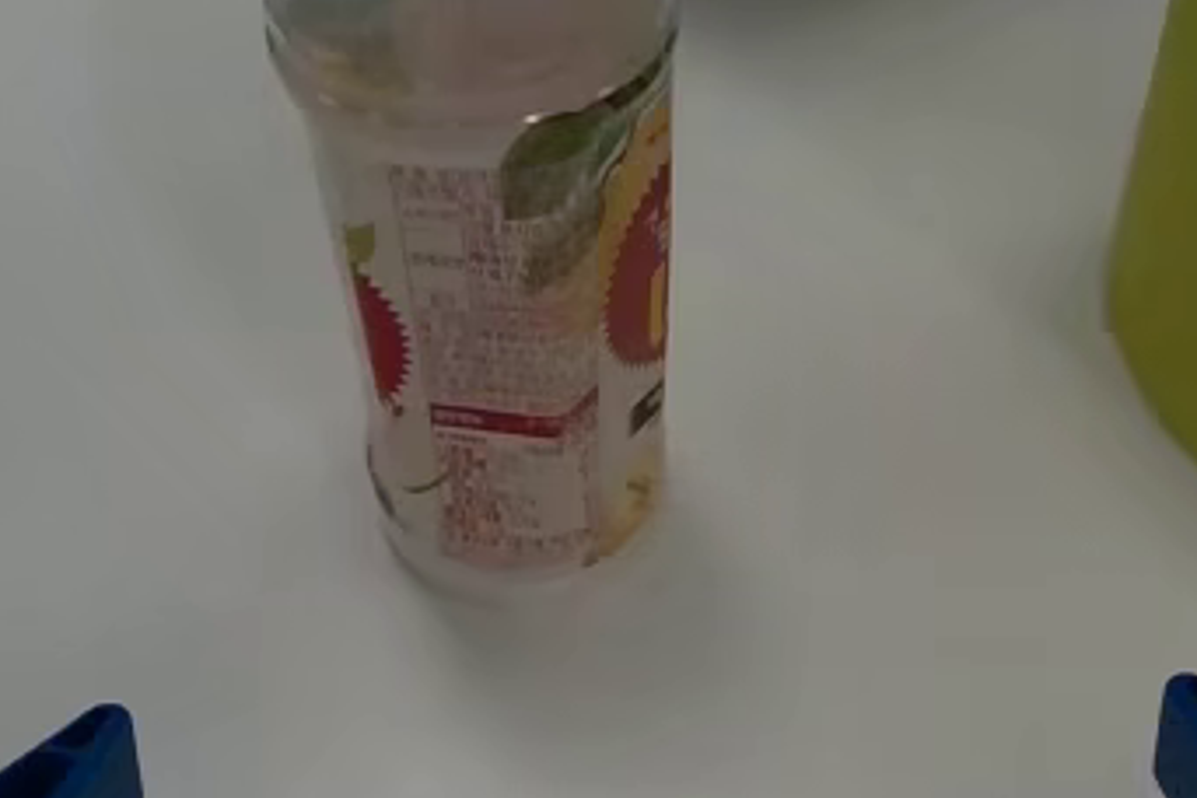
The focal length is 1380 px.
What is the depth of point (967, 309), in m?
0.381
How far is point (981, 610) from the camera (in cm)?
31.8
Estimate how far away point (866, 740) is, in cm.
29.6
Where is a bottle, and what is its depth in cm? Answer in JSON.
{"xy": [470, 26], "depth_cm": 20.1}
